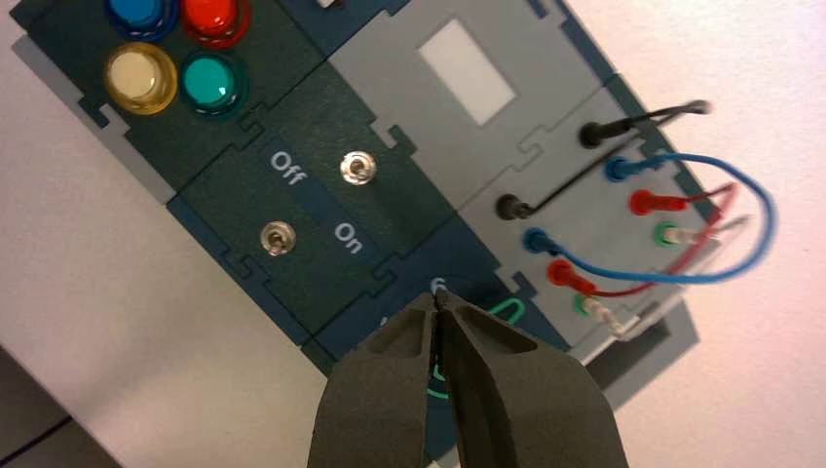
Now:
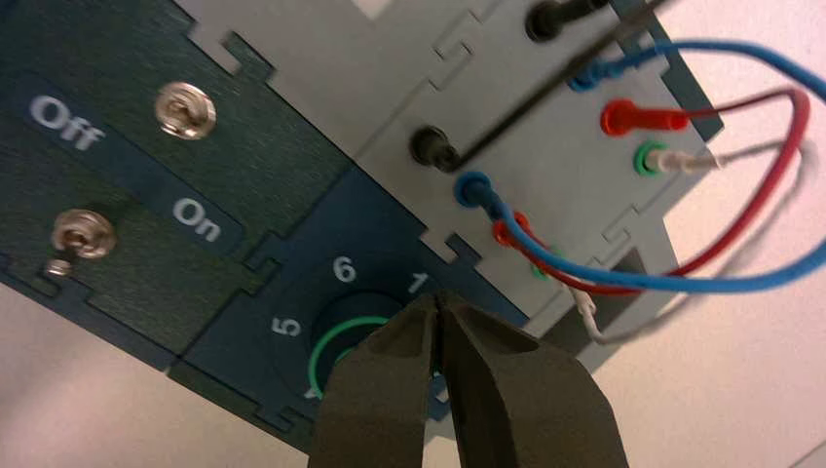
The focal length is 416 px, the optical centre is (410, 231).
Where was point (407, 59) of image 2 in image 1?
[500, 151]
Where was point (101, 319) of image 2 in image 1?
[270, 299]
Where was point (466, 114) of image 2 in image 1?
[534, 189]
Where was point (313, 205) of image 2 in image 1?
[425, 238]
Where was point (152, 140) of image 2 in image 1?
[334, 184]
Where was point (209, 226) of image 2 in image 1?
[355, 243]
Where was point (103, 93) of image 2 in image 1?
[314, 152]
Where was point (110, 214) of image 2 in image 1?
[297, 227]
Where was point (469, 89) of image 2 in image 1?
[538, 173]
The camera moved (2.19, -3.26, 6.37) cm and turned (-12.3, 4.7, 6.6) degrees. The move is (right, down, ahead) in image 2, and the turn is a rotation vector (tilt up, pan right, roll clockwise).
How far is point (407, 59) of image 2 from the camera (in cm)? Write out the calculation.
In image 1: (500, 151)
Lens distortion: small
Without the rotation = (500, 151) rotated by (12.3, -4.7, -6.6) degrees = (454, 46)
Parallax in x = 454 - 407 = 47 px
Pixels from centre = 454 - 410 = 44 px
Depth = (focal length · move right - pixels from centre · move ahead) / parallax = (416 · 2.19 - 44 · 6.37) / 47 = (911.04 - 280.28) / 47 = 630.76 / 47 = 13.4 cm
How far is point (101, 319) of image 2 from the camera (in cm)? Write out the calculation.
In image 1: (270, 299)
Lens distortion: small
Without the rotation = (270, 299) rotated by (12.3, -4.7, -6.6) degrees = (237, 228)
Parallax in x = 237 - 101 = 136 px
Pixels from centre = 237 - 410 = -173 px
Depth = (focal length · move right - pixels from centre · move ahead) / parallax = (416 · 2.19 - (-173) · 6.37) / 136 = (911.04 - (-1102.01)) / 136 = 2013.05 / 136 = 14.8 cm
